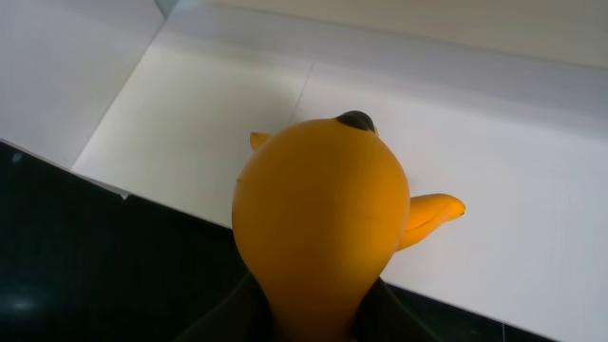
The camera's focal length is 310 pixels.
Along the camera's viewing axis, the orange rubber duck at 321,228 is 7.1 cm out.
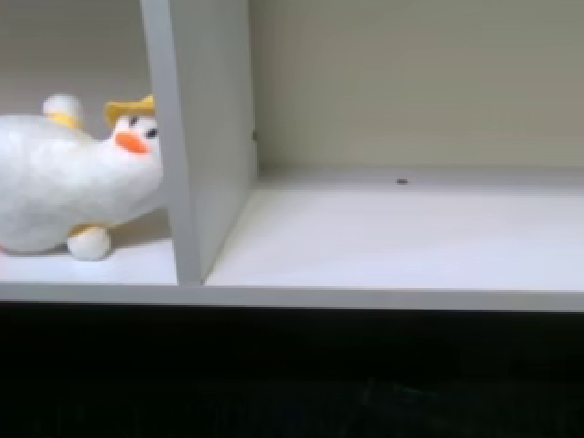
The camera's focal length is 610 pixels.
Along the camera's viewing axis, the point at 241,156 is 41.3 cm out.
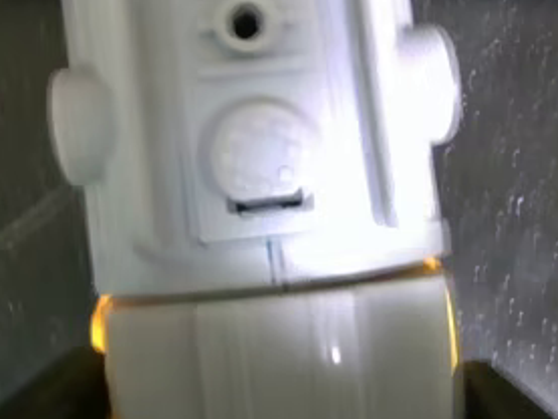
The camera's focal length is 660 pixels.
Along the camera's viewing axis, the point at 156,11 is 7.6 cm out.
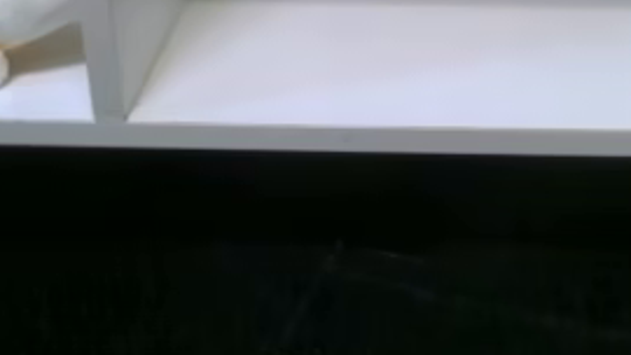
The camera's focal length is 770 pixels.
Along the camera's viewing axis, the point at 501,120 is 31.9 cm out.
